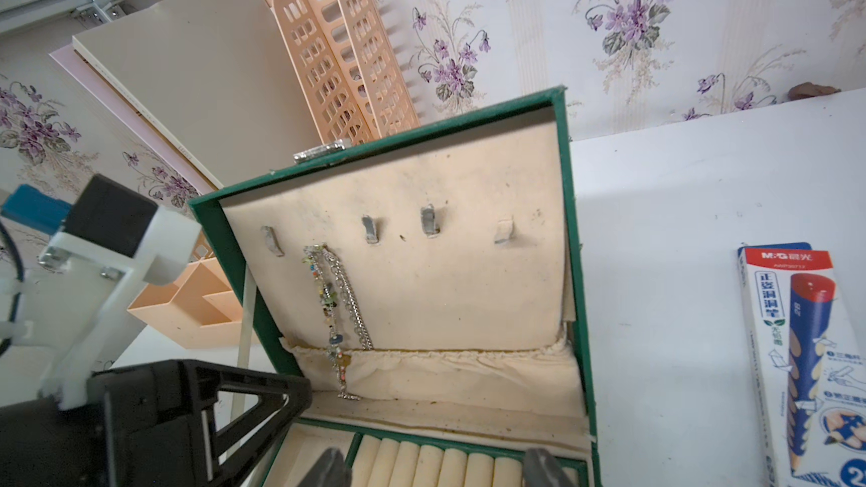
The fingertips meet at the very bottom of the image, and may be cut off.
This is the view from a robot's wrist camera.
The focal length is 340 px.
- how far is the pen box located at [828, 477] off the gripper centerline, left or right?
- Right by 20.9 cm
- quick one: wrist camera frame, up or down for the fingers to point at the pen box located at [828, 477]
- Down
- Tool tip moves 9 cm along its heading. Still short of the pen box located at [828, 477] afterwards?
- No
